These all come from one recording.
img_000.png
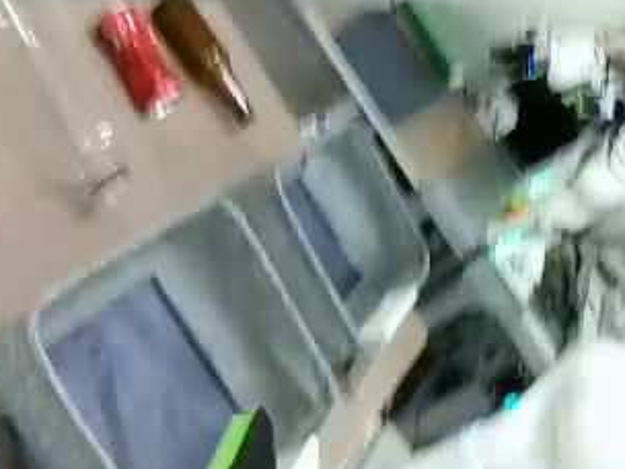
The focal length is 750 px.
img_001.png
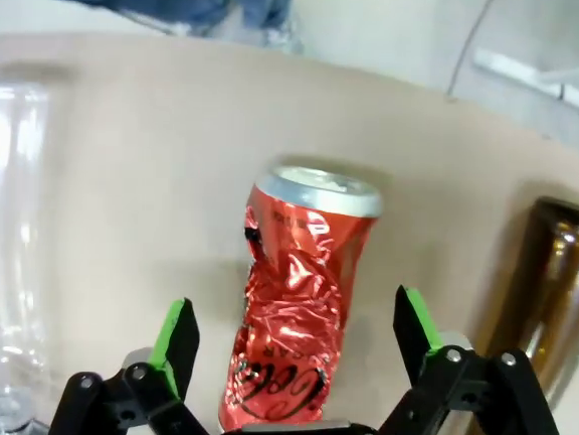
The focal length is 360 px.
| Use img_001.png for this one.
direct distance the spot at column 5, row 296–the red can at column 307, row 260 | 0.22 m |
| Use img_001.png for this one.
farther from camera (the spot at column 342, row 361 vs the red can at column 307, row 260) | the spot at column 342, row 361 |
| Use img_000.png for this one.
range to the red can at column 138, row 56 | 0.79 m |
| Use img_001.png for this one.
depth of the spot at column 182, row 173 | 0.17 m |
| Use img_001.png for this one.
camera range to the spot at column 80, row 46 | 0.15 m |
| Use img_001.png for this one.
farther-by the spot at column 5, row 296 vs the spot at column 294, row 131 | 0.03 m |
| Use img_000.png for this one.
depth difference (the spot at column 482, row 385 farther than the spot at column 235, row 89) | 1.09 m |
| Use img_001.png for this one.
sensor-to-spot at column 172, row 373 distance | 0.10 m |
